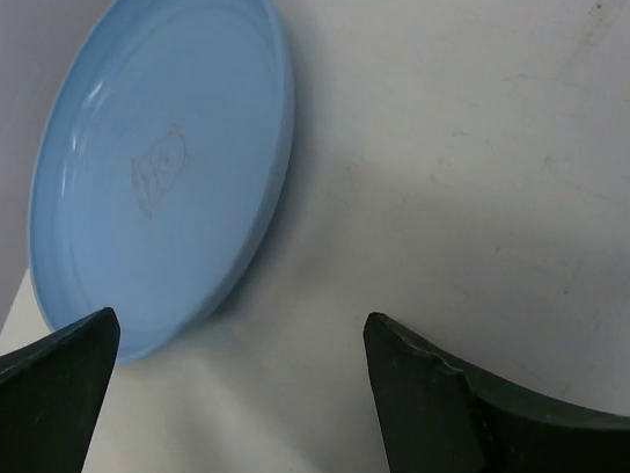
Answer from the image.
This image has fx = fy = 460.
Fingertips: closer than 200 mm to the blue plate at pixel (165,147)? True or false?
true
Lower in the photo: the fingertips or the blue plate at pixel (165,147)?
the fingertips
